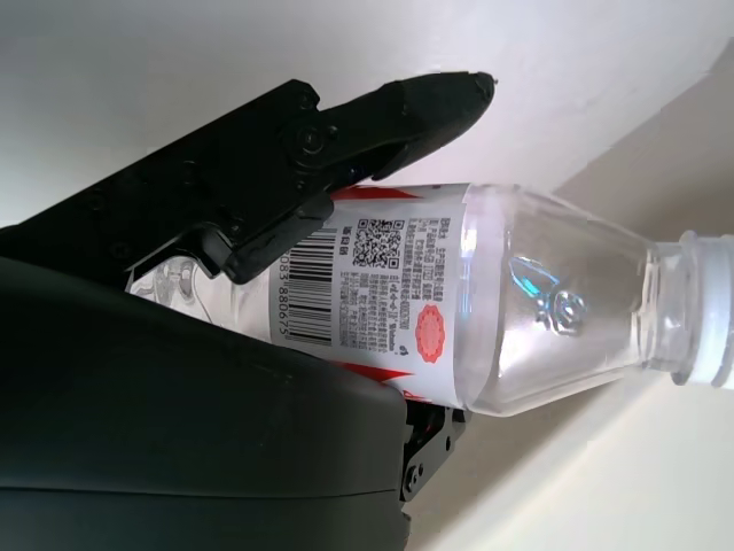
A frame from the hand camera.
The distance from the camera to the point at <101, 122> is 184 millimeters.
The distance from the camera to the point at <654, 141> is 712 millimeters.
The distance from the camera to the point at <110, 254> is 67 millimeters.
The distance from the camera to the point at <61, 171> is 188 millimeters.
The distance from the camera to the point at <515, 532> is 648 millimeters.
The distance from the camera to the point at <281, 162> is 78 millimeters.
